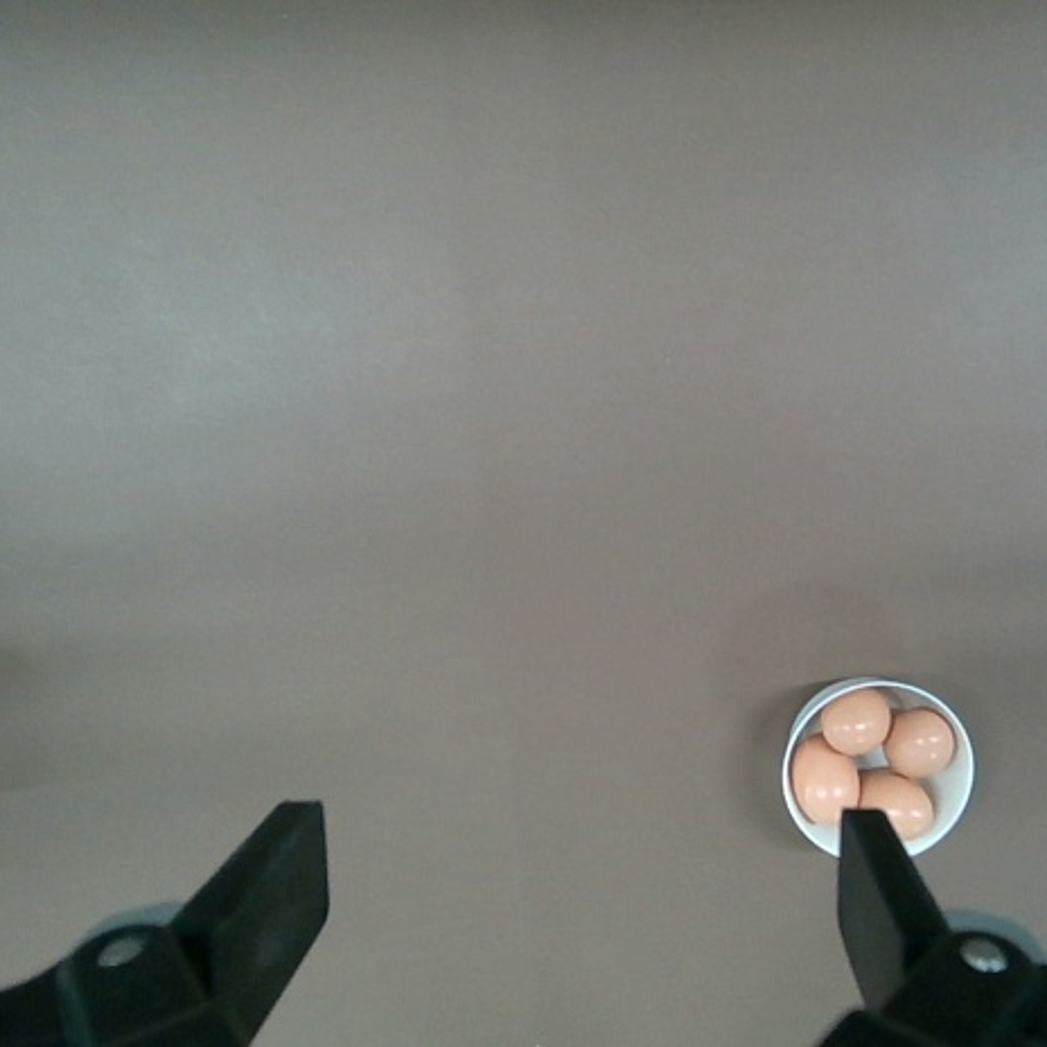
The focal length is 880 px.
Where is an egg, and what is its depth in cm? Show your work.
Location: (826, 777)
Opposite edges: (798, 804), (846, 756)
Span in pixels = √((846 - 798)² + (804 - 756)²) = 68 px
Physical span ≈ 4.2 cm
Distance from the camera = focal length · physical span / span in pixels = 880 · 4.2 / 68 = 54.4 cm
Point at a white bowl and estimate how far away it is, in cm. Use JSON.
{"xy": [951, 786], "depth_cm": 55.4}
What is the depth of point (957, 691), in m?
0.583
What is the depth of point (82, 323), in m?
0.550
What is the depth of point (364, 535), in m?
0.568
